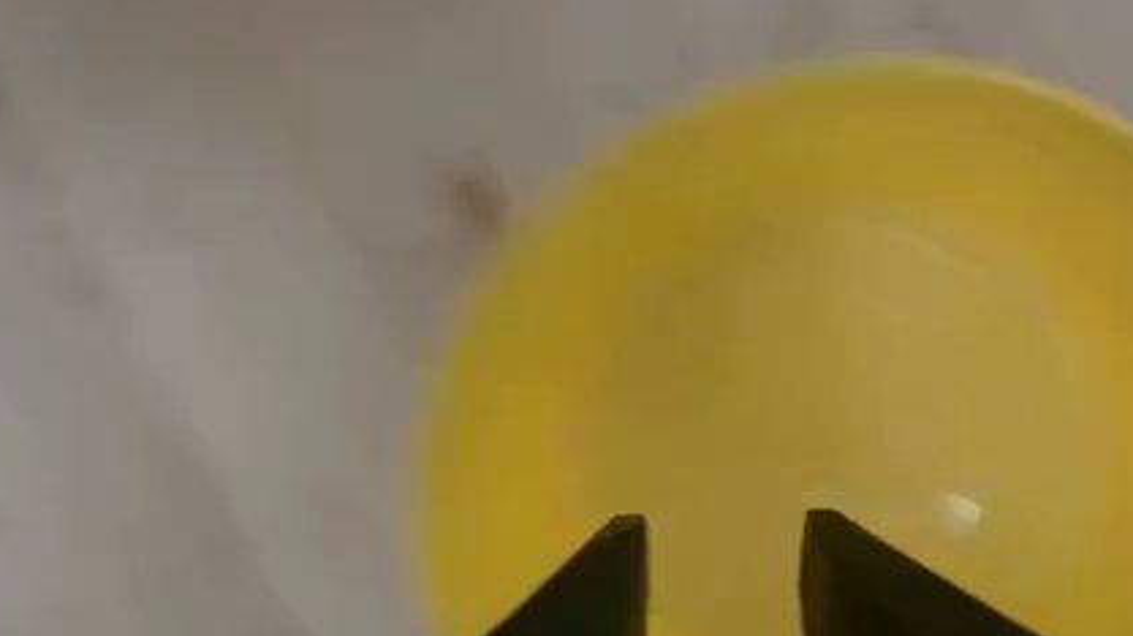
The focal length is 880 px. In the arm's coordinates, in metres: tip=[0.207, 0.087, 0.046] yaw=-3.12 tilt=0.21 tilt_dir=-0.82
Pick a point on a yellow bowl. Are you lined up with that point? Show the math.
Yellow bowl: at (887, 419)
Spot straight below the gripper: (732, 445)
Gap right in the image ≈ 0.026 m
Gap up in the image ≈ 0.004 m
Image right, in the arm's axes = (cos(yaw), sin(yaw)) = (cos(-3.12), sin(-3.12)) = (-1.000, -0.022)
Image up, in the arm's axes = (-sin(yaw), cos(yaw)) = (0.022, -1.000)
Move = gap right × image right + gap up × image up = 0.026 × (-1.000, -0.022) + 0.004 × (0.022, -1.000) = (-0.026, -0.005) m
Target = tip + move = (0.207, 0.087) + (-0.026, -0.005) = (0.181, 0.082) m
Distance to move = √((-0.026)² + (-0.005)²) = 0.026 m
Lined up (within 0.02 m)? 0.026 ≥ 0.02, so no
